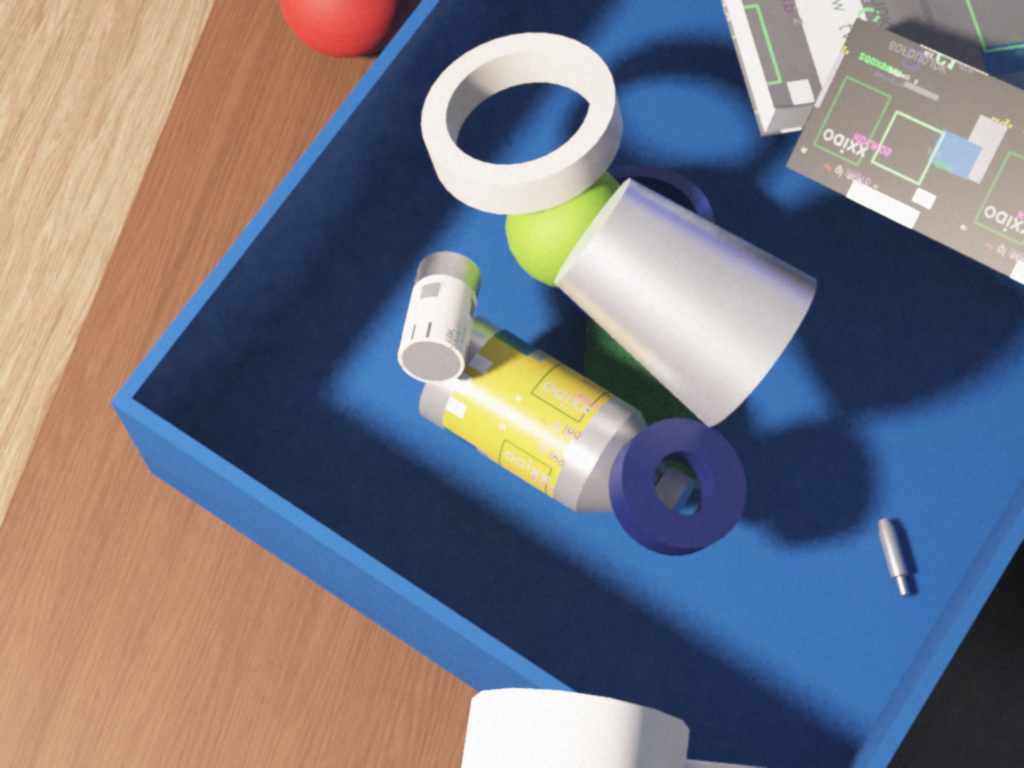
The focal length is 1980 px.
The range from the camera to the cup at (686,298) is 36.8 inches.
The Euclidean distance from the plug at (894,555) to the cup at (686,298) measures 8.2 inches.
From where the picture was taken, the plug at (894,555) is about 41.1 inches away.
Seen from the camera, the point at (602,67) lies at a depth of 39.9 inches.
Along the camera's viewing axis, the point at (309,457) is 42.1 inches out.
